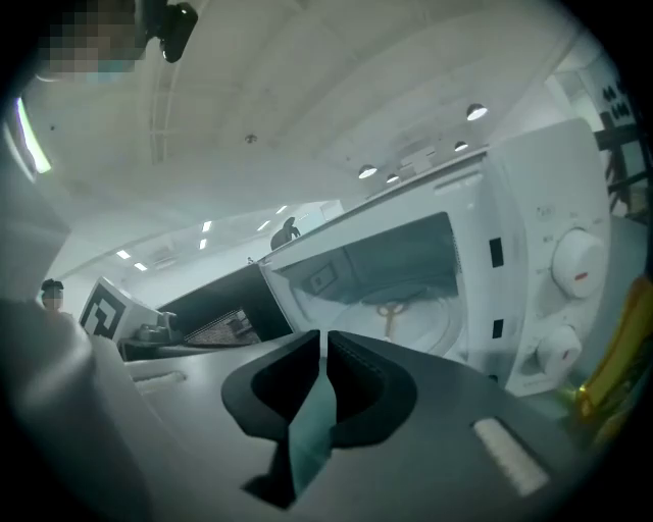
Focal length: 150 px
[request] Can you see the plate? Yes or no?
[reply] yes
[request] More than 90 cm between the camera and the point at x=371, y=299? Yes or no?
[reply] no
